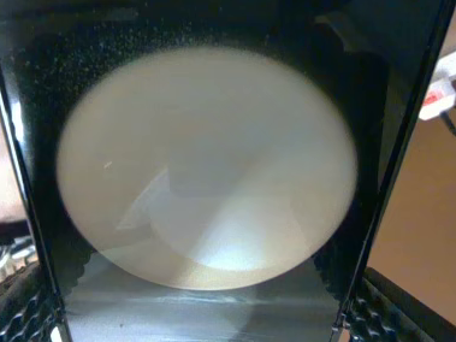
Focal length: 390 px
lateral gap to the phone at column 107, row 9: Left by 1.5cm
